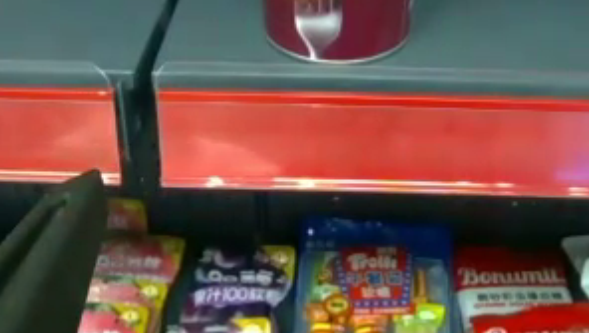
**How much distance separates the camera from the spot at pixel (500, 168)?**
Around 26 cm

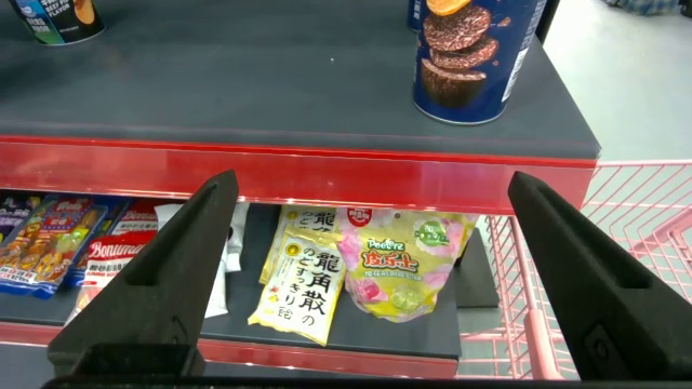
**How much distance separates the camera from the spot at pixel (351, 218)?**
Around 49 cm

